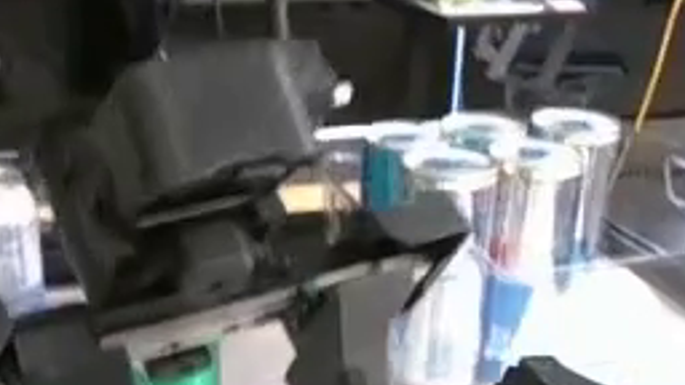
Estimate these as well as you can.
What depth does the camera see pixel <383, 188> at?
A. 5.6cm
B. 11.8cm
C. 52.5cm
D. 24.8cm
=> C
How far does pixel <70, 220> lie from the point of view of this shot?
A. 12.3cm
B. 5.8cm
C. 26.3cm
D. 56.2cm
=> C
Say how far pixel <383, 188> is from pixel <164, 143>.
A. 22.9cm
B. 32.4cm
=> B
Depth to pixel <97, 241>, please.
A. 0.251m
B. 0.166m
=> A
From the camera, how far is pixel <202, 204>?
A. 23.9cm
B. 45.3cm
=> A
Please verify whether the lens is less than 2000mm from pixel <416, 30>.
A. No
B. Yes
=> A
